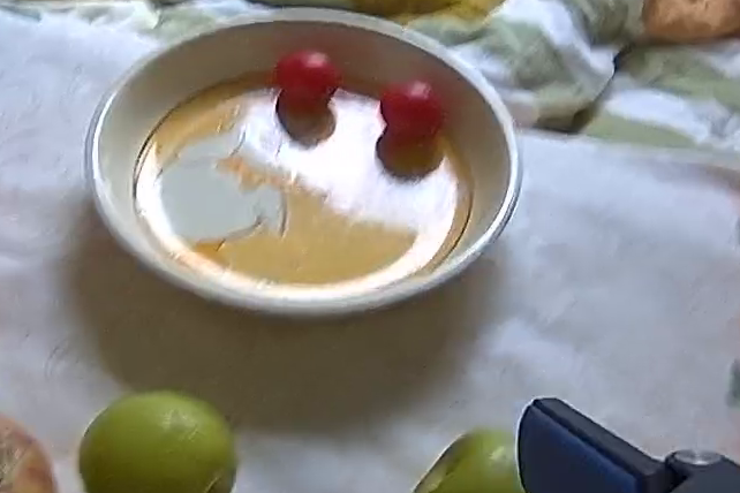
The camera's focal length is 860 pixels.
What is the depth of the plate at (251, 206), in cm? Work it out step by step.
Real size: about 19.4 cm
Edges: (87, 165), (518, 165)
Apparent size = 518 - 87 = 431 px
Distance = focal length * real size / apparent size = 860 * 19.4 / 431 = 38.7 cm
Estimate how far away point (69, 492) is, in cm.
30.6
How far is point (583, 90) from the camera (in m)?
0.727
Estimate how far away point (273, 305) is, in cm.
32.4
